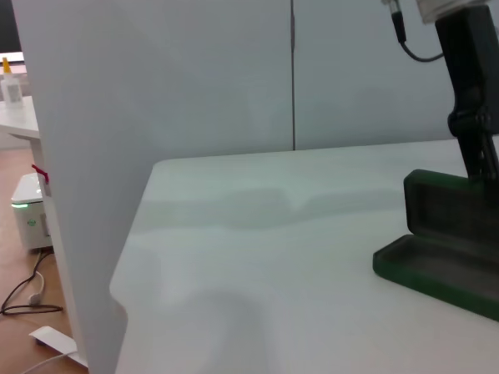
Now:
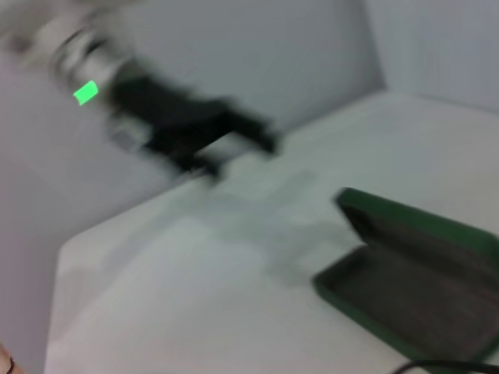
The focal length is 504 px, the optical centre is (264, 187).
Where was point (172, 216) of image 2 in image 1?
[271, 176]
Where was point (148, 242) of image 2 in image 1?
[243, 188]
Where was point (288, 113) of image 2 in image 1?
[410, 134]
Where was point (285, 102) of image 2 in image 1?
[413, 122]
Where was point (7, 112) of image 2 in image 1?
[165, 20]
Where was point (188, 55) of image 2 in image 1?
[345, 37]
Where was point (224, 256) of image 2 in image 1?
[322, 224]
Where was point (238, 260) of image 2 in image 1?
[338, 233]
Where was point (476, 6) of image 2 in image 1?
out of view
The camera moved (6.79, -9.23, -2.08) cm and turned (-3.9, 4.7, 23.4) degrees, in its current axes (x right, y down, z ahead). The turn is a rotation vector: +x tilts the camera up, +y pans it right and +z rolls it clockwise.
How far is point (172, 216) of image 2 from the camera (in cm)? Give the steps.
Match in image 1: (271, 176)
Lens distortion: small
Corrected for the turn = (271, 176) rotated by (3.9, -4.7, -23.4) degrees = (219, 149)
Disparity in y = 149 − 216 = -67 px
Pixels from centre = 149 − 187 = -38 px
Depth = (focal length × move down − pixels from centre × move ahead) / disparity = (504 × (-9.23) − (-38) × (-2.08)) / (-67) = (-4651.92 − 79.04) / (-67) = -4730.96 / (-67) = 70.6 cm
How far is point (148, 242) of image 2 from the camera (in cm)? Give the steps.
Match in image 1: (243, 188)
Lens distortion: small
Corrected for the turn = (243, 188) rotated by (3.9, -4.7, -23.4) degrees = (198, 171)
Disparity in y = 171 − 242 = -71 px
Pixels from centre = 171 − 187 = -16 px
Depth = (focal length × move down − pixels from centre × move ahead) / disparity = (504 × (-9.23) − (-16) × (-2.08)) / (-71) = (-4651.92 − 33.28) / (-71) = -4685.2 / (-71) = 66.0 cm
